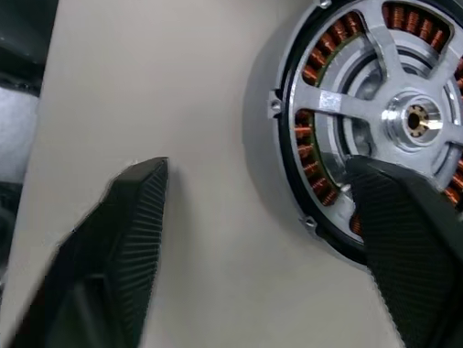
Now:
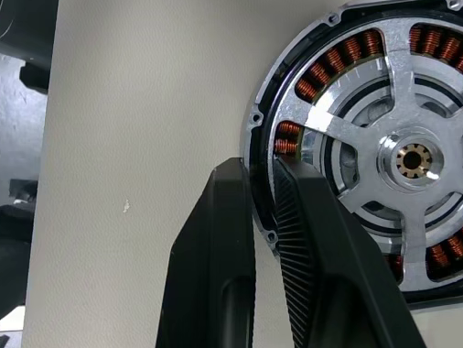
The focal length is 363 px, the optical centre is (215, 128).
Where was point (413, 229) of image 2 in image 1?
hidden
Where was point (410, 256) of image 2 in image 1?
hidden
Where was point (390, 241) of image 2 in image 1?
hidden
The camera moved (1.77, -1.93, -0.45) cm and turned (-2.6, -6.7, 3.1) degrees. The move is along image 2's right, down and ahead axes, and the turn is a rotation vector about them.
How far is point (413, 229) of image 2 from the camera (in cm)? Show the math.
Match in image 1: hidden, so can't triangulate
Estimated depth: about 9.7 cm
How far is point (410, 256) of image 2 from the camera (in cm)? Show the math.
Match in image 1: hidden, so can't triangulate
Estimated depth: about 9.8 cm
